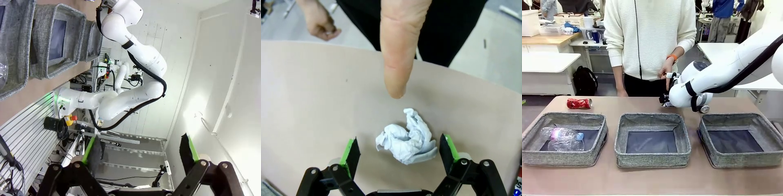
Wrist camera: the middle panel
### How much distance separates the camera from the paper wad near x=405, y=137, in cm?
Somewhere near 13.9 cm.

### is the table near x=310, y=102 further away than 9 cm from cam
yes

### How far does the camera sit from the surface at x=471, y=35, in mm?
1028 mm, roughly.

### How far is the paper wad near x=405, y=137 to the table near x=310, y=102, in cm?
It's about 13.9 cm.

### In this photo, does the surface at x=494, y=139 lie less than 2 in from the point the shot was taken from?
no

